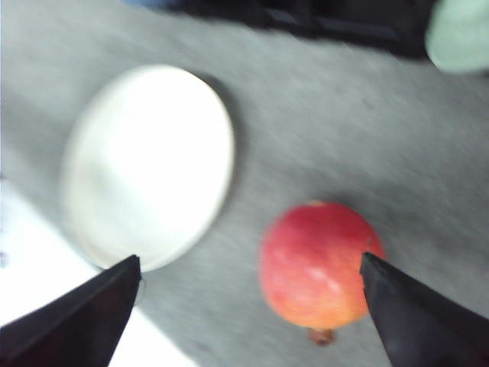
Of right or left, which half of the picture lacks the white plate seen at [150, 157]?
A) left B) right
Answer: B)
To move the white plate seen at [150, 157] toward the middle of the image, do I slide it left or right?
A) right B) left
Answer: A)
